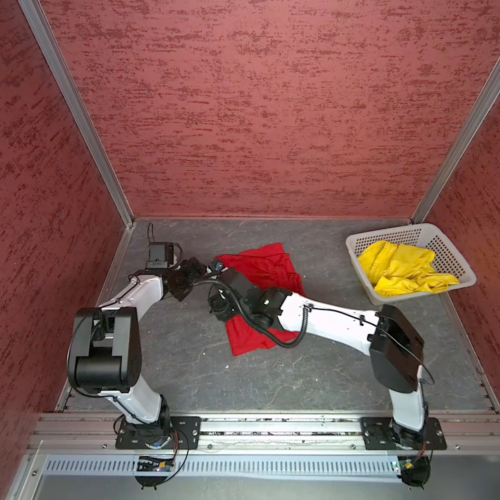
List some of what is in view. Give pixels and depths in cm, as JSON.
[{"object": "white plastic laundry basket", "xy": [427, 237], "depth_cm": 109.4}, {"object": "aluminium front rail", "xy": [493, 435], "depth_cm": 76.9}, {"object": "white slotted cable duct", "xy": [58, 465], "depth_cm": 71.2}]
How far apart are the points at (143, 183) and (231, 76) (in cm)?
52.7
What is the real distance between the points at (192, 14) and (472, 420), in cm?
124.9
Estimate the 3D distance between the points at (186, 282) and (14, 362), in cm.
42.3
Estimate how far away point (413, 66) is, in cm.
82.9
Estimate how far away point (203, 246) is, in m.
1.154
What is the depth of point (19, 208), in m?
0.704
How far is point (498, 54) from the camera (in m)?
0.813
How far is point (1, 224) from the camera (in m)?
0.653
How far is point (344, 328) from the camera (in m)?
0.516
